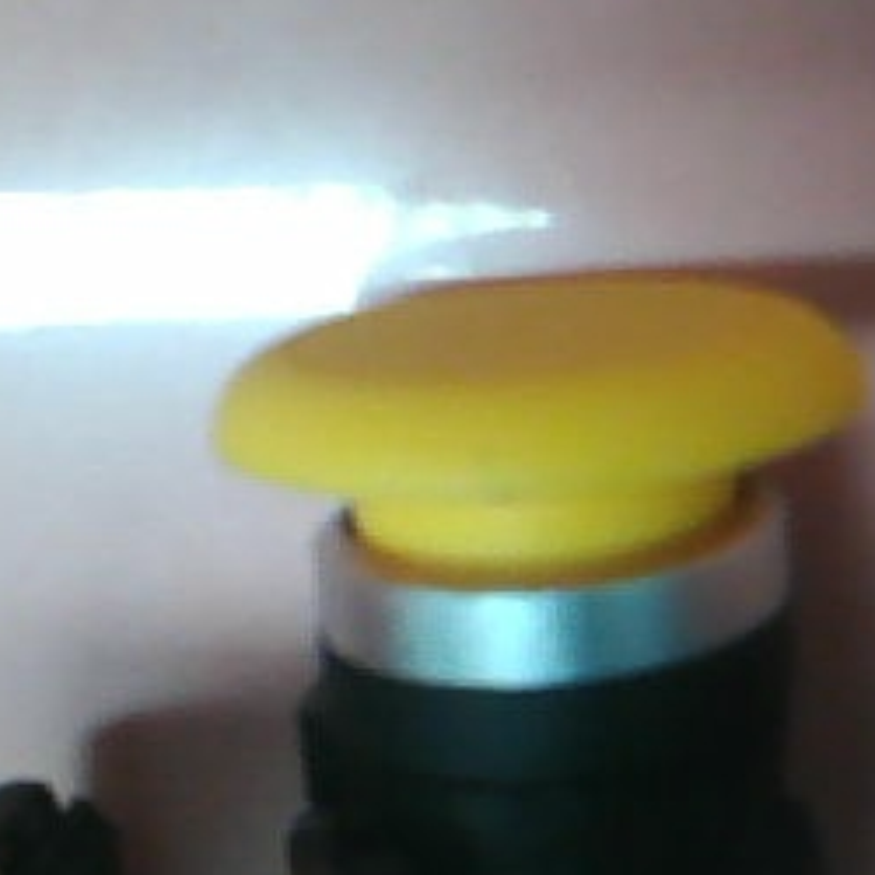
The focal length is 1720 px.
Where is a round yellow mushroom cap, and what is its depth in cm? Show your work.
Pixel: (519, 428)
Opposite edges: (226, 455), (857, 402)
Apparent span = √((857 - 226)² + (455 - 402)²) = 633 px
Physical span ≈ 3.6 cm
Distance = focal length · physical span / apparent span = 1720 · 3.6 / 633 = 9.8 cm
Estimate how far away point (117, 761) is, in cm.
13.0
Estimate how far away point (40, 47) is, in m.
0.12
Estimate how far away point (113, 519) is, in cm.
12.7
